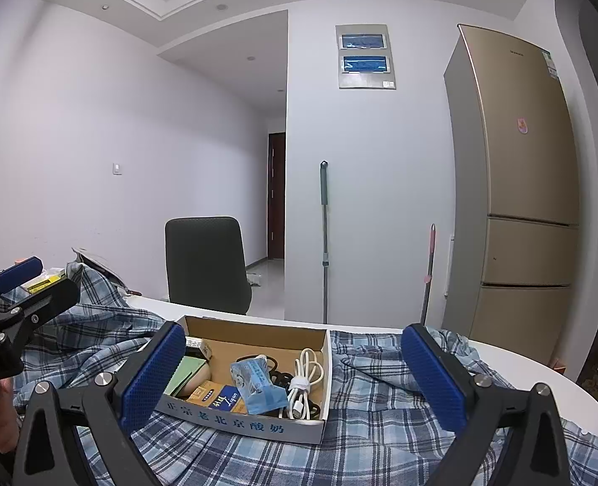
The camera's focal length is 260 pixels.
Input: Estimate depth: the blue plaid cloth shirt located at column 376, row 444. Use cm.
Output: 18.2 centimetres.
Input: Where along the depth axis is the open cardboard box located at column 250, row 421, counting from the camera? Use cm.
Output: 19.4 centimetres.
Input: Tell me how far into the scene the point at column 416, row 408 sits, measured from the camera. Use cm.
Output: 23.5 centimetres.
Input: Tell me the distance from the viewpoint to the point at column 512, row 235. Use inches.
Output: 27.7 inches.
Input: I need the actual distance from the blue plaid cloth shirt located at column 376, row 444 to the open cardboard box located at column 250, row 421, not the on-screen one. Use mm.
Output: 123 millimetres.
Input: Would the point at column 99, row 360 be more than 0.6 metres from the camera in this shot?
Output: No.
